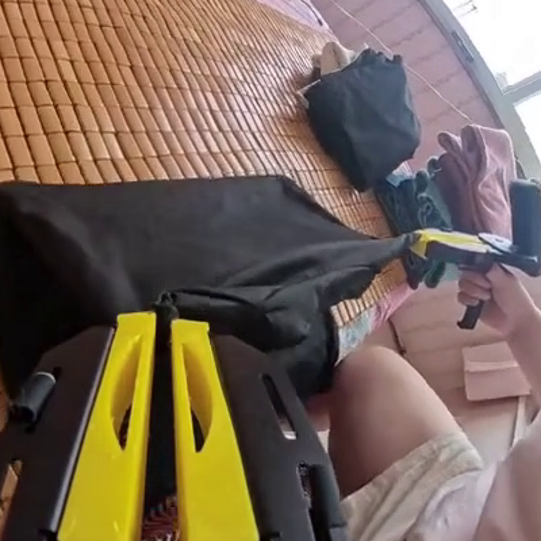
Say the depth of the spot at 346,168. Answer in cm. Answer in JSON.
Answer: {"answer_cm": 96.0}
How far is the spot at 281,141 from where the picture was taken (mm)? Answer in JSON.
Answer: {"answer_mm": 810}
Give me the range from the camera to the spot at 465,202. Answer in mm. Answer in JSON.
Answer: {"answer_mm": 1015}
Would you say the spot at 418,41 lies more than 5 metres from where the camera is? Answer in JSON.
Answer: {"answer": false}
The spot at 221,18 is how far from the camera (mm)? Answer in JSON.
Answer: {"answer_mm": 857}
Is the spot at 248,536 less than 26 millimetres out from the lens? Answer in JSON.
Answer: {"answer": false}
